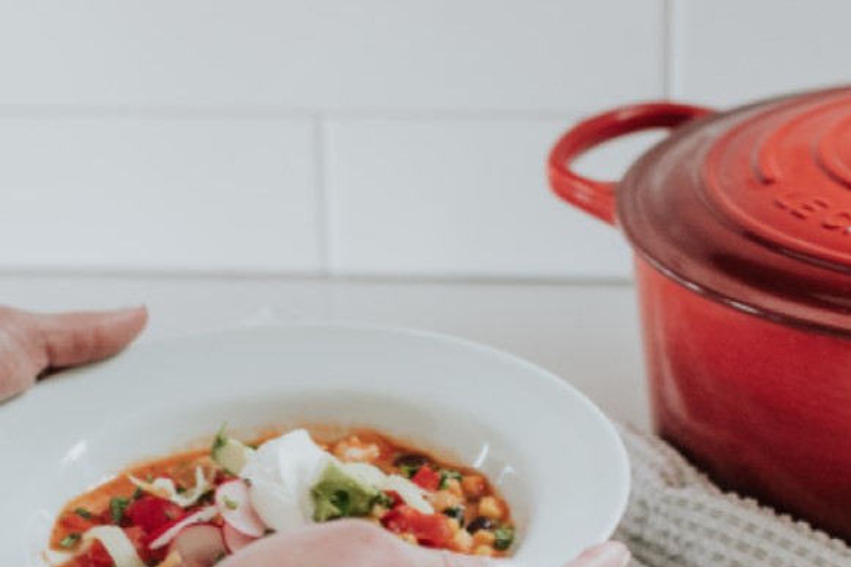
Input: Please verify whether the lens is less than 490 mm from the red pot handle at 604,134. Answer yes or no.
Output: no
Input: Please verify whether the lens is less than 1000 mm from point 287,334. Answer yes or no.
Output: yes
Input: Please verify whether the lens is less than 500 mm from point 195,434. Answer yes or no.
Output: no
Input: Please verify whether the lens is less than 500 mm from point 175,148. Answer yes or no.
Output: no
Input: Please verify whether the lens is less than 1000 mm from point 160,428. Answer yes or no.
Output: yes
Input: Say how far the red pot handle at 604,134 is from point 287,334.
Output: 14.7 cm
